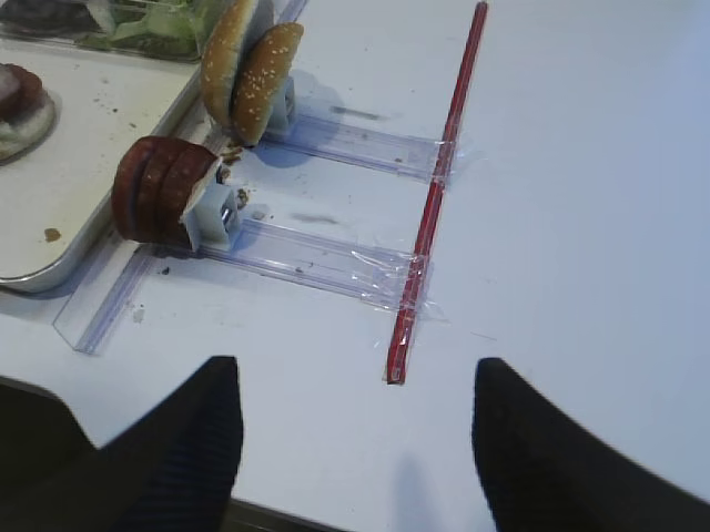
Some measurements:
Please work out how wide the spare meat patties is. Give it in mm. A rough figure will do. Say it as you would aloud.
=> forty-five millimetres
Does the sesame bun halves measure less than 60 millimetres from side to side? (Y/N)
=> Y
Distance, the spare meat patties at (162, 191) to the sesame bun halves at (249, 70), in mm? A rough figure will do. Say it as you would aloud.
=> ninety-three millimetres
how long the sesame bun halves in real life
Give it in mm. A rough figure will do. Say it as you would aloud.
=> seventy-eight millimetres
